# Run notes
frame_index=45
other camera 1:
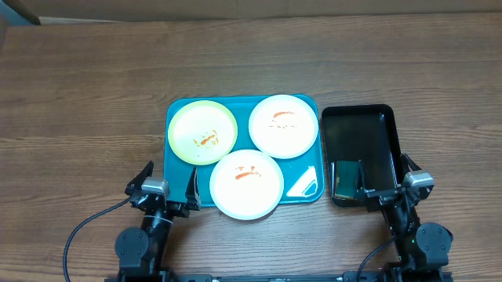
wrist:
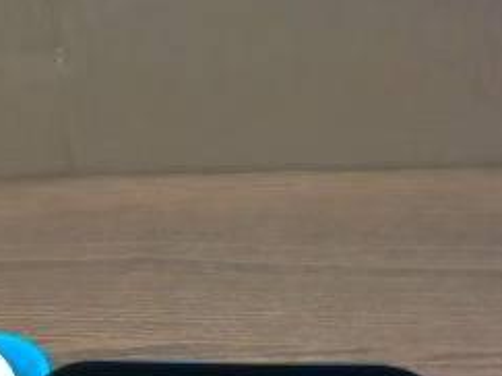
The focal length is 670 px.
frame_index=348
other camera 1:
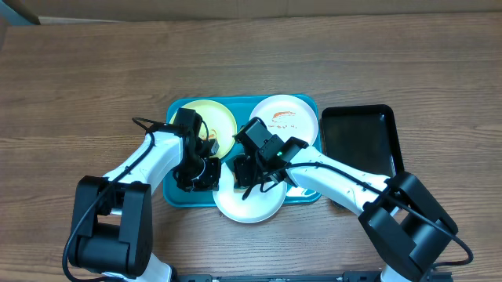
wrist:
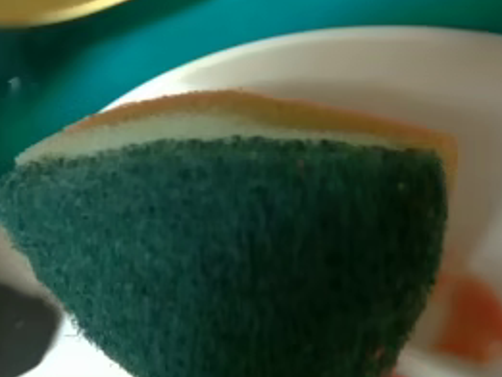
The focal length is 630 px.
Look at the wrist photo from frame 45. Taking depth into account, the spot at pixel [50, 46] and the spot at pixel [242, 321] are 31.3 centimetres apart.
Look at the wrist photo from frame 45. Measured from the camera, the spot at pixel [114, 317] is 43.3 centimetres away.
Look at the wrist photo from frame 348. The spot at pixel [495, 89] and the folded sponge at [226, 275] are 5.6 centimetres apart.
